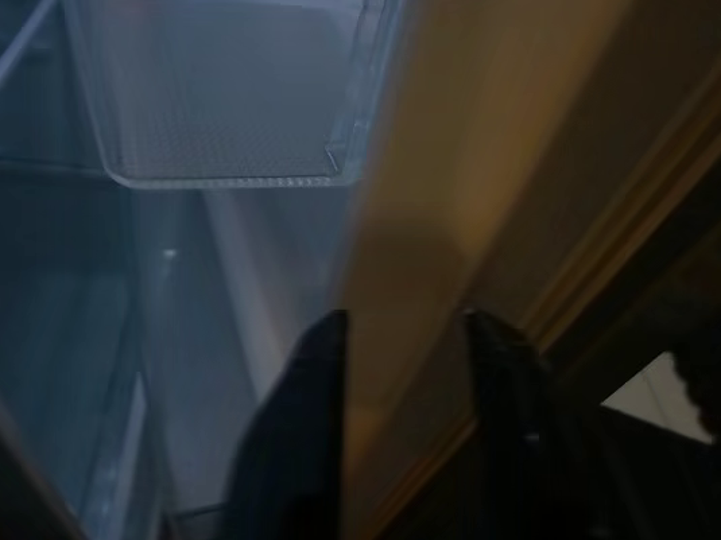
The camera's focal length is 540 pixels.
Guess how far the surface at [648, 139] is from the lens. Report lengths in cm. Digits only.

7.6

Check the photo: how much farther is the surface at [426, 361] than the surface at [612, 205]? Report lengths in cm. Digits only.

4.1

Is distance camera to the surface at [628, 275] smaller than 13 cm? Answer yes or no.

yes

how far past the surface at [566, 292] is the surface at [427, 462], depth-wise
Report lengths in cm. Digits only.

3.7

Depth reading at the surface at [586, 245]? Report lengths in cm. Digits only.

9.0

